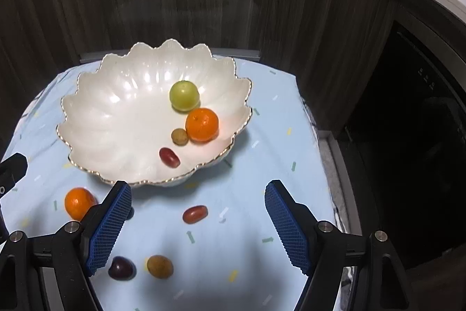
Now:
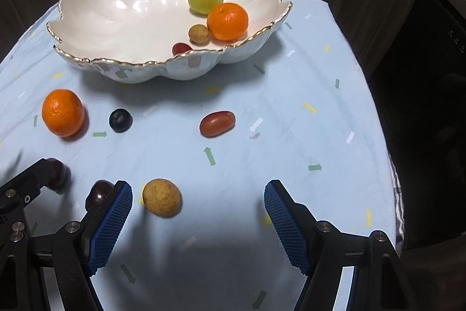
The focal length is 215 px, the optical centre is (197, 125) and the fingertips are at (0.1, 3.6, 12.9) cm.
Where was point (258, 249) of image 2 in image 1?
[227, 297]
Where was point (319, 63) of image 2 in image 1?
[279, 149]
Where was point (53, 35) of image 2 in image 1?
[63, 141]
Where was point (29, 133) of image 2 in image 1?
[51, 214]
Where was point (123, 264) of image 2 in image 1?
[137, 308]
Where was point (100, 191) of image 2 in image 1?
[117, 265]
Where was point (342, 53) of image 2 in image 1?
[302, 133]
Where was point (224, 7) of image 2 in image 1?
[199, 113]
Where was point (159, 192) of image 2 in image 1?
[157, 265]
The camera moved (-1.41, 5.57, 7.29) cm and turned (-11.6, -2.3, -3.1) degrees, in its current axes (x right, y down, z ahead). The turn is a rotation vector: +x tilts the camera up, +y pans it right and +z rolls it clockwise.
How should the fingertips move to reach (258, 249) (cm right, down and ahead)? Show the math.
Match in image 1: (227, 297)
Lens distortion: too large to triangulate
Depth by eye ≈ 13.0 cm
Right of the camera ≈ 4.3 cm
Down from the camera ≈ 8.8 cm
From the fingertips = (right, down, depth) − fingertips = (4.3, 8.8, 13.0) − (0.1, 3.6, 12.9) = (4.2, 5.2, 0.1) cm
Between the fingers? no
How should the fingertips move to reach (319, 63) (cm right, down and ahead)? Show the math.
Match in image 1: (279, 149)
Lens distortion: too large to triangulate
Depth by eye ≈ 21.9 cm
Right of the camera ≈ 14.5 cm
Down from the camera ≈ -7.4 cm
From the fingertips = (right, down, depth) − fingertips = (14.5, -7.4, 21.9) − (0.1, 3.6, 12.9) = (14.4, -11.0, 9.0) cm
Between the fingers? no
